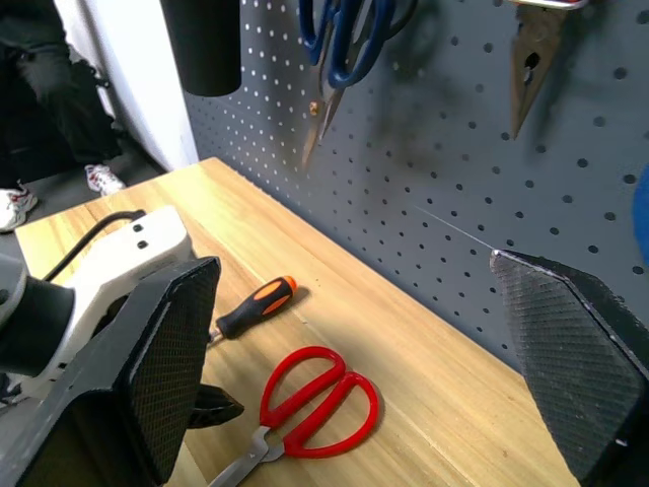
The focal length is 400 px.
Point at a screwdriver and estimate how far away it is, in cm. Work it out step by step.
Location: (271, 296)
Edges: (244, 301), (259, 322)
Size in pixels = √((259 − 244)² + (322 − 301)²) = 26 px
Physical size ≈ 2.4 cm
Distance = focal length × physical size ÷ size in pixels = 400 × 2.4 ÷ 26 = 36.9 cm
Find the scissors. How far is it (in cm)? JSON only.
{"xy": [271, 418], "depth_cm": 30.5}
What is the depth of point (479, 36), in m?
0.239
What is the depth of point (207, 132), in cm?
69.4
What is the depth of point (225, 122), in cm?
61.2
